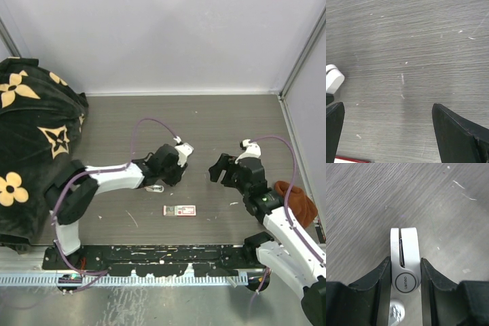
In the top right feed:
Would the gripper still be short of the stapler at pixel (x=329, y=78) after advancing 3.2 inches in the direction it points? Answer yes or no.
Yes
do i go right to grab the stapler at pixel (x=329, y=78)? Answer yes or no.
No
